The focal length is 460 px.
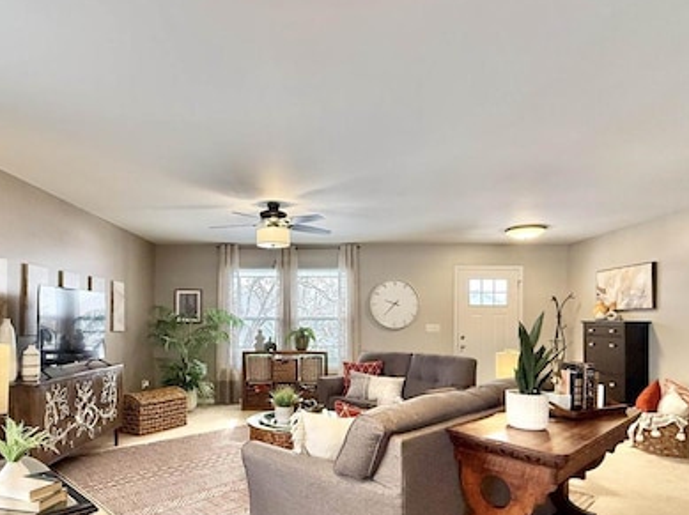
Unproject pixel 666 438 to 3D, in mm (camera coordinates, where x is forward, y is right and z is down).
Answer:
(4275, 2953, 1700)

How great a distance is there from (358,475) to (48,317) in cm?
308

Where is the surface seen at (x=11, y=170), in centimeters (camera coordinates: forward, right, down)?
(350, -261, -66)

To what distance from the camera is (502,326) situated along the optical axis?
276 inches

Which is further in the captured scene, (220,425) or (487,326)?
(487,326)

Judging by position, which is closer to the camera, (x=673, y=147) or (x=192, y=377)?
(x=673, y=147)

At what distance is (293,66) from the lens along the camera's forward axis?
2176 mm

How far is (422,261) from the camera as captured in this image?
7100 mm

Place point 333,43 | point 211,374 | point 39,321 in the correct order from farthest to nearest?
1. point 211,374
2. point 39,321
3. point 333,43

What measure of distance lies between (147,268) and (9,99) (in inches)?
175

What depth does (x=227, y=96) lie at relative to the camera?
95.2 inches

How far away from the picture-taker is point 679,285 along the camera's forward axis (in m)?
5.01

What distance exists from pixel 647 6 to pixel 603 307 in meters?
4.76

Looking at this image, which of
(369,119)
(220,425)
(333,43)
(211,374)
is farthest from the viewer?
(211,374)

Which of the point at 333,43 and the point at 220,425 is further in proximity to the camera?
the point at 220,425

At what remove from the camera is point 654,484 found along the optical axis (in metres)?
3.53

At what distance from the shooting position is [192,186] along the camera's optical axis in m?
3.88

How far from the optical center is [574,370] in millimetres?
2299

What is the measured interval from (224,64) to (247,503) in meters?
2.67

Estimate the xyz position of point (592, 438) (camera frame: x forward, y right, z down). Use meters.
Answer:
(1.85, 0.99, 0.74)

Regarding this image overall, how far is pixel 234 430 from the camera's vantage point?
4.88 metres

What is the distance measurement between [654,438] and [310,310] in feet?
14.6

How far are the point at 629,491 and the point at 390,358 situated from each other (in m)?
2.67
